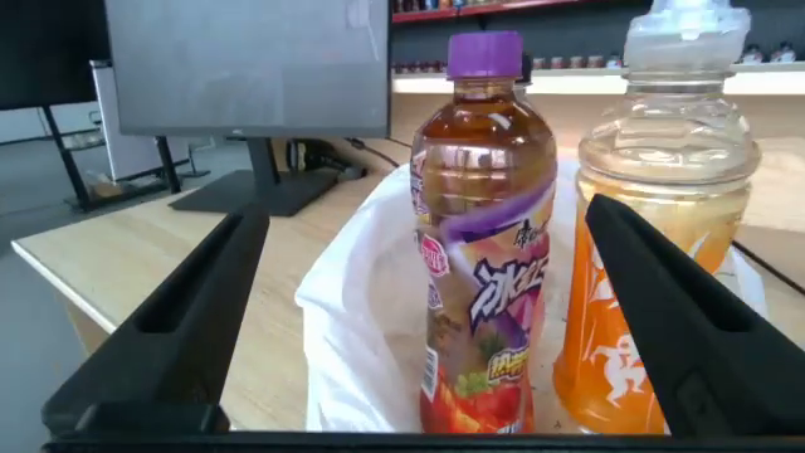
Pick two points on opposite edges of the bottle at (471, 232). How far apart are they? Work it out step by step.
Physical size ≈ 5.5 cm
Edge pixels: (416, 232), (546, 232)
Apparent size = 546 - 416 = 130 px
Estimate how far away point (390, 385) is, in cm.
21.8
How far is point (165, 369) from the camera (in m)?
0.067
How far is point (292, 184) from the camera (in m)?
0.706
